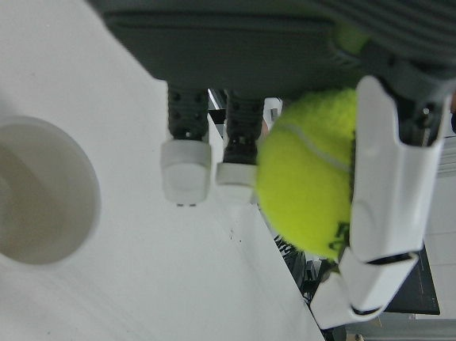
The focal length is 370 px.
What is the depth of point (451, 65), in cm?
6.8
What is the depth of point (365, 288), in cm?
9.9
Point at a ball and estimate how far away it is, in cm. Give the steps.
Location: (309, 179)
Endpoints: (300, 250), (309, 94)
Size in the image = sqrt((309 - 300)**2 + (250 - 94)**2) = 156 px
True size ~ 5.0 cm
Depth = focal length * true size / size in the image = 370 * 5.0 / 156 = 11.9 cm
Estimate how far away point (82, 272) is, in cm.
33.8
